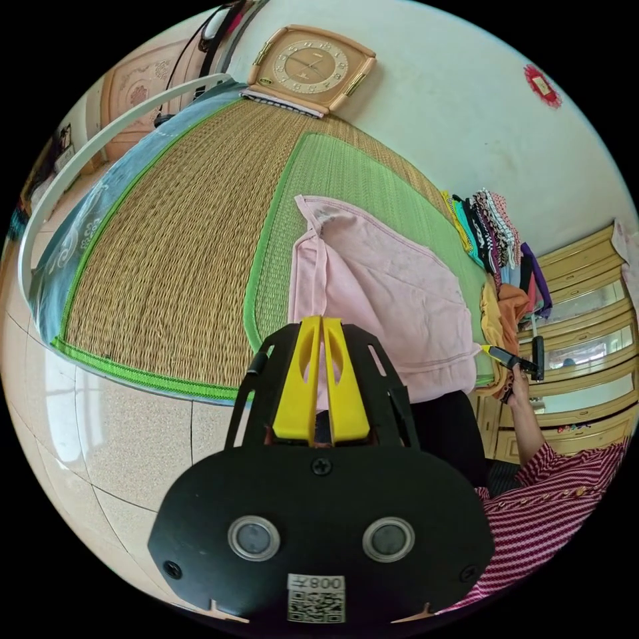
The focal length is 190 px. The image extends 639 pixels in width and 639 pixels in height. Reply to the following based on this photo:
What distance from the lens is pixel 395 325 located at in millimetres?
336

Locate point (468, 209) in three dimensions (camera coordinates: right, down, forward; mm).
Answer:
(761, -601, 675)

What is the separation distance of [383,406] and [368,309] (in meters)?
0.243

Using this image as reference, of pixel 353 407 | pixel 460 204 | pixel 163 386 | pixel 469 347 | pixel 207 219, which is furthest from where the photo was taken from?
pixel 460 204

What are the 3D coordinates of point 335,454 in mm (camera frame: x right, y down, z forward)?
(4, 40, 50)

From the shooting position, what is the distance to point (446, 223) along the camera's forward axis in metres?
0.685

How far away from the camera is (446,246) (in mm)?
601

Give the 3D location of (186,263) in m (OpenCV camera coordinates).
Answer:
(-0.177, -0.081, 0.198)

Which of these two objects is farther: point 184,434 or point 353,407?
point 184,434

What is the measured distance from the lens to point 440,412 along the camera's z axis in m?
0.390

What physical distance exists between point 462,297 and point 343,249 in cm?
54.4

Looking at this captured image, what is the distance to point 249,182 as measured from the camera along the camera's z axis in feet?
0.876

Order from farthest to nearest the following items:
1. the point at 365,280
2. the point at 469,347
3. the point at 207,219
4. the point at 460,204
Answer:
1. the point at 460,204
2. the point at 469,347
3. the point at 365,280
4. the point at 207,219

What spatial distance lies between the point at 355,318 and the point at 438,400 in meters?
0.340

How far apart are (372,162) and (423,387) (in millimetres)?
710

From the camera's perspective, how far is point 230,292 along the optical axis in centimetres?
22.1

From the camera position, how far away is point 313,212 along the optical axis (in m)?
0.298

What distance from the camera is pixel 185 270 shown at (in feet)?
0.643

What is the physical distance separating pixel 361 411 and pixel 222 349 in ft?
0.614

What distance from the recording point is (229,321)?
21.2 cm

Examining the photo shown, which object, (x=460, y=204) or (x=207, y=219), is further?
(x=460, y=204)

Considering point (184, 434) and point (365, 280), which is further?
point (184, 434)

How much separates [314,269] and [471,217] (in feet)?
3.218
